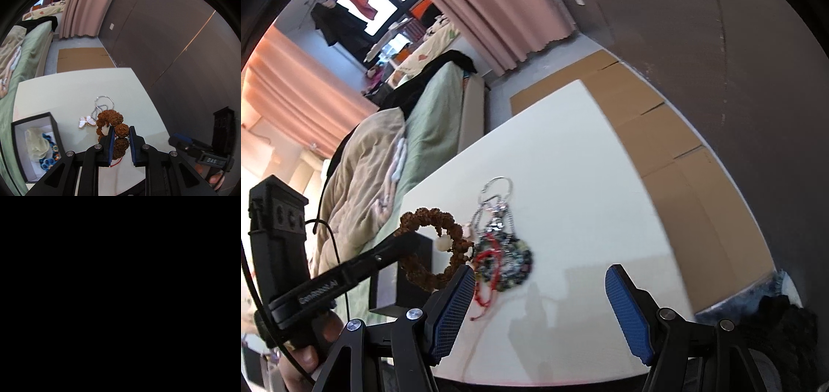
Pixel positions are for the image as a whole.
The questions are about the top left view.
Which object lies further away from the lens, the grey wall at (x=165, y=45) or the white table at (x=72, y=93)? The grey wall
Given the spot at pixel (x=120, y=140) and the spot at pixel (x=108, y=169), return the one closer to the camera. The spot at pixel (x=120, y=140)
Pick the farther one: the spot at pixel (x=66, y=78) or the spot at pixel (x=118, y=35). The spot at pixel (x=118, y=35)
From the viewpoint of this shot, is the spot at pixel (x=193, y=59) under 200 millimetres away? No
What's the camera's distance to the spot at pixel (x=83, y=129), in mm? 190 millimetres
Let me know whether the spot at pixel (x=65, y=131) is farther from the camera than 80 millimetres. Yes
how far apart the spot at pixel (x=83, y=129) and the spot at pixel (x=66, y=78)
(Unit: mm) 157 millimetres
